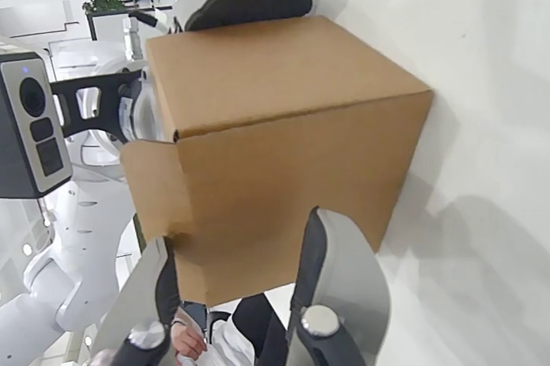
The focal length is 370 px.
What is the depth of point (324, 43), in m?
0.134
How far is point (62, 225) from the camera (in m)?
0.397
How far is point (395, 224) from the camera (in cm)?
14.6
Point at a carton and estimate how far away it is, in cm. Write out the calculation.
Position in the image: (294, 104)
Endpoints: (129, 186), (430, 103)
Size in pixels = √((430 - 129)² + (186 - 103)²) = 312 px
True size ≈ 9.7 cm
Distance from the camera = focal length × true size / size in pixels = 370 × 9.7 / 312 = 11.5 cm
